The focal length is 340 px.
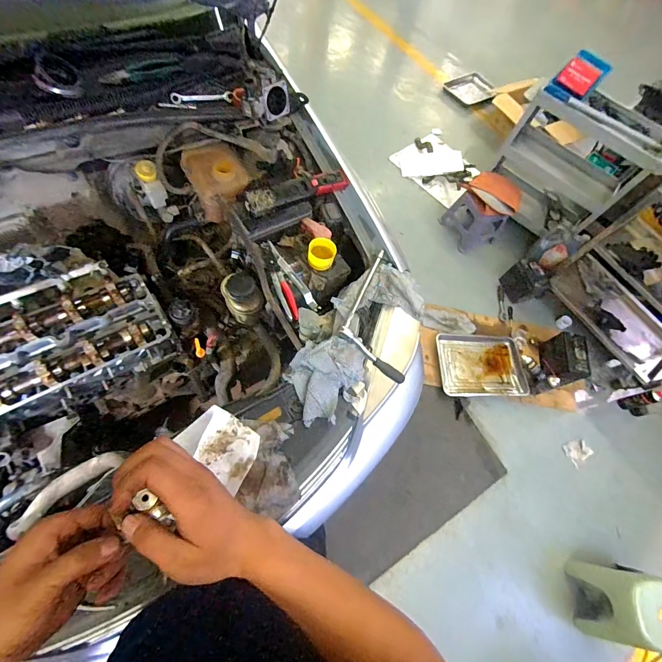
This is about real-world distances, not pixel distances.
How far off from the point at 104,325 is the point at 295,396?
482 millimetres

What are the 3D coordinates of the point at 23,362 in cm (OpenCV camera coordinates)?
(-67.2, 6.9, 74.4)

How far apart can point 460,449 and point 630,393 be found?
1015 mm

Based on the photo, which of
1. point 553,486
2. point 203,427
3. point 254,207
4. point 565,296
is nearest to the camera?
point 203,427

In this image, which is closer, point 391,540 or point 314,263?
point 314,263

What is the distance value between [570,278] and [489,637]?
1.870 m

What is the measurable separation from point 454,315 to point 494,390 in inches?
17.59

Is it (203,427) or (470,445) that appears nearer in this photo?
(203,427)

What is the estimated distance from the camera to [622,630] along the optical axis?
122.0cm

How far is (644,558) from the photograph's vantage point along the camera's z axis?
150.8cm

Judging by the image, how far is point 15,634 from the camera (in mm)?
267

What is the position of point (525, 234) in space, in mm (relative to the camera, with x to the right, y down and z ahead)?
(1221, -603, 2141)

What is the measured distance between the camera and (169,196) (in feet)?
3.097

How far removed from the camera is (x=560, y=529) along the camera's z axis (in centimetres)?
152.7

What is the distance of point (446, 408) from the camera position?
1.657 meters

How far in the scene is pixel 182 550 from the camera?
28.1 cm

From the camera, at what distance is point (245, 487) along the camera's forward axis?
27.24 inches

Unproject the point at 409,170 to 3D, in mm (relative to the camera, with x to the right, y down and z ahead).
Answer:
(537, -1096, 2338)

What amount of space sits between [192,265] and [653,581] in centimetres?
195.6

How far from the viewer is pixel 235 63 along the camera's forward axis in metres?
0.966

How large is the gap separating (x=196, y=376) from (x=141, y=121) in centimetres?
69.0

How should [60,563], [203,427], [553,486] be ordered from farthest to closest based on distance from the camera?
[553,486]
[203,427]
[60,563]

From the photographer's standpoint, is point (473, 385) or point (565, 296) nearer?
point (473, 385)
